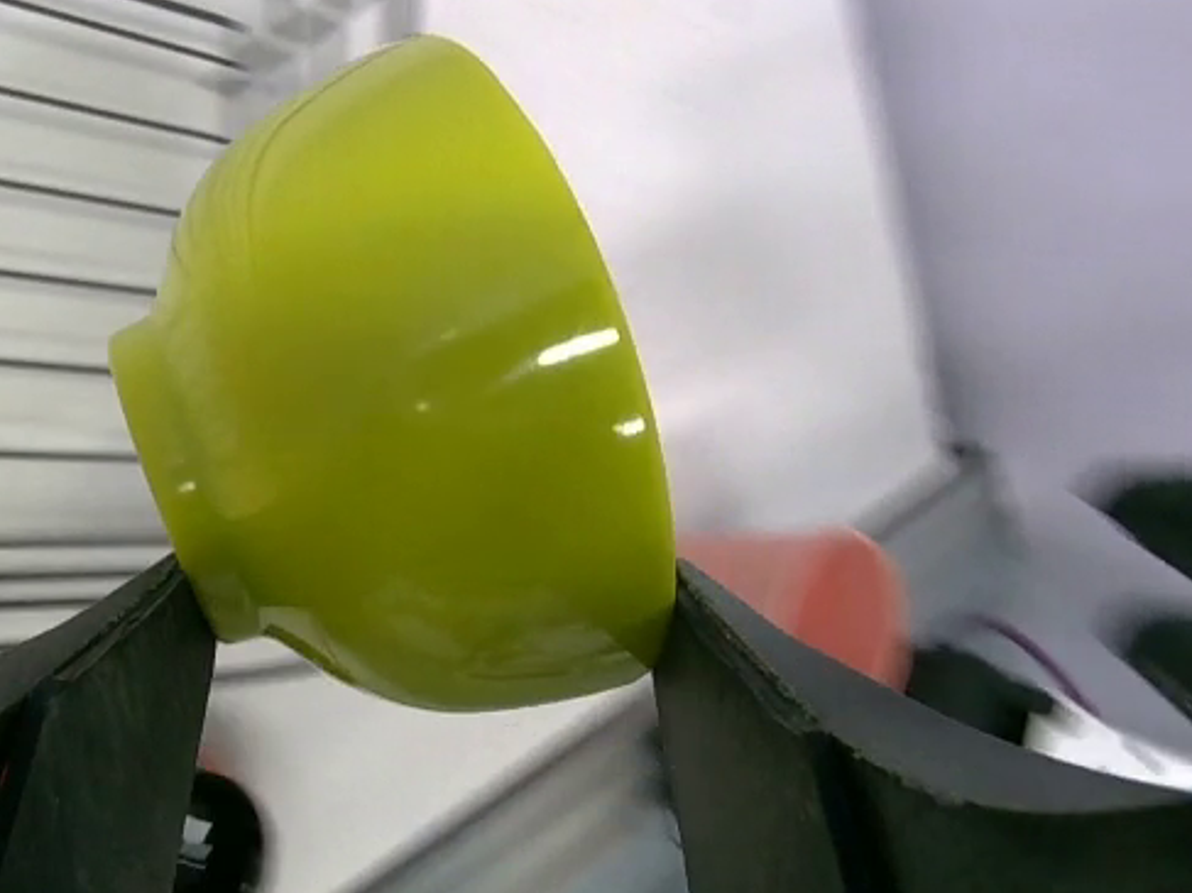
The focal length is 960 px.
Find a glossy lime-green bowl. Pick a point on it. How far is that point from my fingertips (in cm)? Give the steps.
Where the fingertips would meet: pixel (438, 573), depth ≈ 14.9 cm
Glossy lime-green bowl: pixel (407, 380), depth ≈ 11.2 cm
Forward = object depth - fingertip depth = 11.2 - 14.9 = -3.7 cm
Right of the fingertips ≈ -0.2 cm
Down from the fingertips ≈ -2.7 cm
Distance = √(forward² + right² + down²) = √((-3.7)² + (-0.2)² + (-2.7)²) = 4.6 cm
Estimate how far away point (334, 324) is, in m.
0.11
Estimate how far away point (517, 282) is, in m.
0.11
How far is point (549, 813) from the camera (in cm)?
47.8
